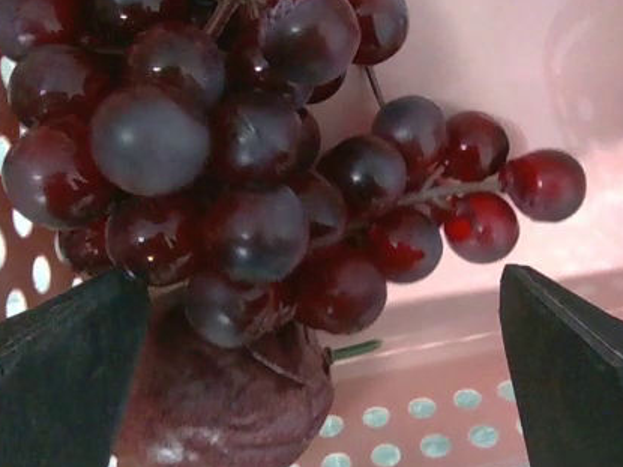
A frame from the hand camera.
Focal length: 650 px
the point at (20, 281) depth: 14.4 cm.
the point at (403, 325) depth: 21.6 cm.
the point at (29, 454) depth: 9.9 cm.
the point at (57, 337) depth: 10.8 cm.
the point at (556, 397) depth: 10.9 cm.
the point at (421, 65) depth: 18.0 cm.
